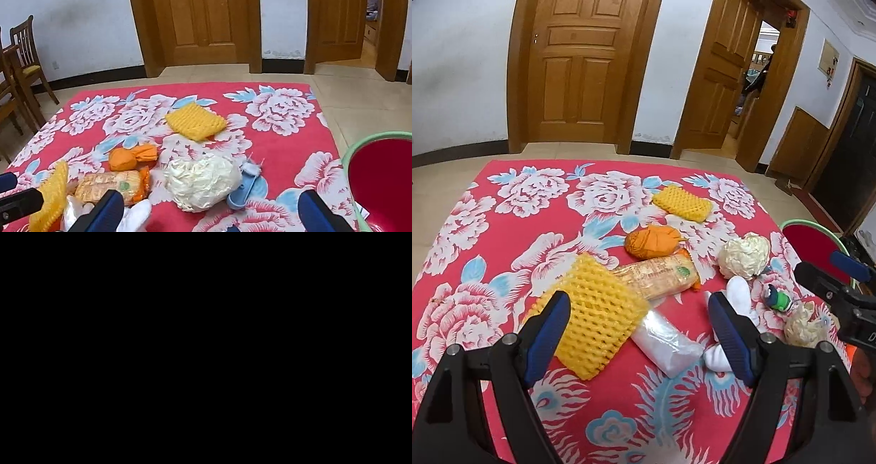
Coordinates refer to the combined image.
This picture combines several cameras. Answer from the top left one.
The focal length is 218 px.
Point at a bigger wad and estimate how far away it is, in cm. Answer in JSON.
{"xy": [201, 181], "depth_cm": 18.1}
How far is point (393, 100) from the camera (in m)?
1.24
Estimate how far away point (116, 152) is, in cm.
24.4
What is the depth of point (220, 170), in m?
0.18
